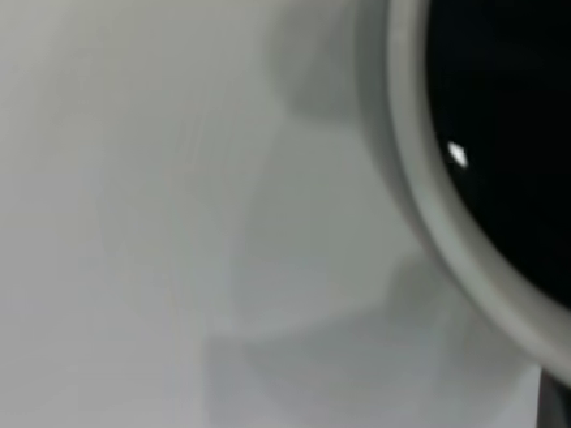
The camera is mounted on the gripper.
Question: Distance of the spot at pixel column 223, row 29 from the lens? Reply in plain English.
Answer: The spot at pixel column 223, row 29 lies at roughly 191 millimetres from the camera.

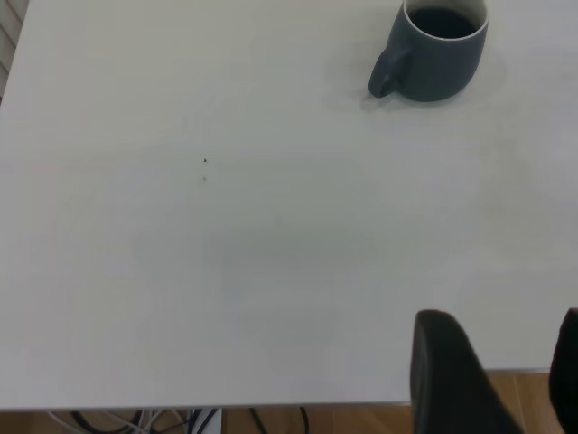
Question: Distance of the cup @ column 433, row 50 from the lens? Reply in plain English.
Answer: The cup @ column 433, row 50 lies at roughly 509 millimetres from the camera.

